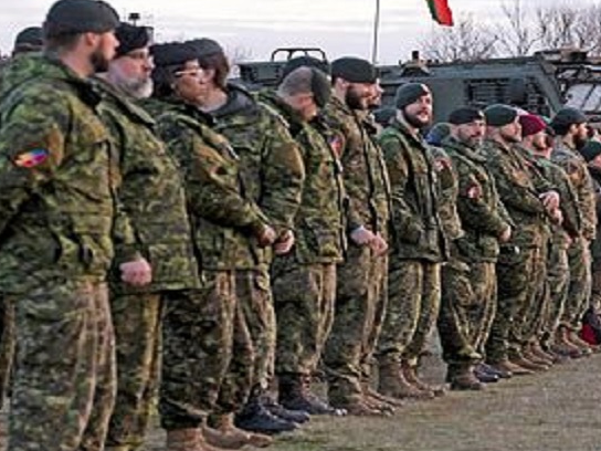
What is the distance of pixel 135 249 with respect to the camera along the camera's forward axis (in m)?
7.85

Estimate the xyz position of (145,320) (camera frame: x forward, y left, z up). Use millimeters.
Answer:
(8195, 583, -355)

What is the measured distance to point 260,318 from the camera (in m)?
9.73

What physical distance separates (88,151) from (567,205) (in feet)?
24.6

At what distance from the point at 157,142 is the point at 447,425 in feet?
10.5

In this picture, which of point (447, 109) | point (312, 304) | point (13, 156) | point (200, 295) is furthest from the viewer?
point (447, 109)

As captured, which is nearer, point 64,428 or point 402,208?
point 64,428

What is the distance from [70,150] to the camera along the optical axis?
7.47 m

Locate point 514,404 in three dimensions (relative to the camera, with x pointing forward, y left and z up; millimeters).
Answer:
(11758, -1163, -971)

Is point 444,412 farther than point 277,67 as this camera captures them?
No

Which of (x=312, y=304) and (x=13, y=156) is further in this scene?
(x=312, y=304)

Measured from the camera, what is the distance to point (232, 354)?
9420 millimetres

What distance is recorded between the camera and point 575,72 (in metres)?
22.6

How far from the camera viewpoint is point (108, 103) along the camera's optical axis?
7.86 m

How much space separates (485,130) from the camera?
13965 millimetres

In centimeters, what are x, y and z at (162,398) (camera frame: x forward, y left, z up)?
(920, 58, -73)

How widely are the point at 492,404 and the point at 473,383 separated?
104cm

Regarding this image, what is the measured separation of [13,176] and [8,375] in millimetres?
3602

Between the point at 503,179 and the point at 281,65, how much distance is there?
365 inches

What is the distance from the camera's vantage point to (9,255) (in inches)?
294

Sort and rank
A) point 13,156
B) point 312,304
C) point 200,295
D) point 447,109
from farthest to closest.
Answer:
point 447,109 → point 312,304 → point 200,295 → point 13,156

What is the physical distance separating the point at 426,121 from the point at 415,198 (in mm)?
510

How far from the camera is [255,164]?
1014cm
